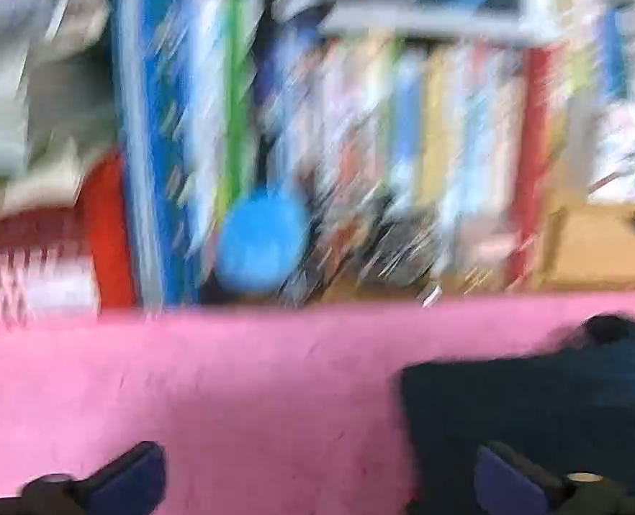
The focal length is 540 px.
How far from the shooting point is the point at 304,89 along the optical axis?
42.0cm

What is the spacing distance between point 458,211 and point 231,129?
0.216 metres

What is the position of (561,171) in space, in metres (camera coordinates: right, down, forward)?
(0.225, -0.085, 0.461)

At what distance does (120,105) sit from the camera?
36.5 cm

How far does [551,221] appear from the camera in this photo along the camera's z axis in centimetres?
46.6

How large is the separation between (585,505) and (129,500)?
0.318ft

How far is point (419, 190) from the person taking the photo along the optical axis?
18.86 inches

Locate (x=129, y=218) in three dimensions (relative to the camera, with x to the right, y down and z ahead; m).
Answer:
(-0.144, -0.032, 0.397)

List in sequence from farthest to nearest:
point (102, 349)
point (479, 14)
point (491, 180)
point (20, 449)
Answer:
point (491, 180)
point (479, 14)
point (102, 349)
point (20, 449)

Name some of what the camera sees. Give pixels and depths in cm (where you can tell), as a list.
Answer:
- packed bookshelf (434, 127): 46.3 cm
- pink cover (254, 400): 31.4 cm
- navy garment (536, 400)

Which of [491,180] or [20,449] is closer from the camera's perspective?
[20,449]

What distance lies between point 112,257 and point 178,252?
5.3 centimetres

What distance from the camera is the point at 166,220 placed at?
41.0 centimetres

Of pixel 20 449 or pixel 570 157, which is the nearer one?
pixel 20 449

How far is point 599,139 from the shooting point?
1.435 ft

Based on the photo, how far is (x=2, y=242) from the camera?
376mm

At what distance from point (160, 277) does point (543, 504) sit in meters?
0.374

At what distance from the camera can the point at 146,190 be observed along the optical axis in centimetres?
39.5
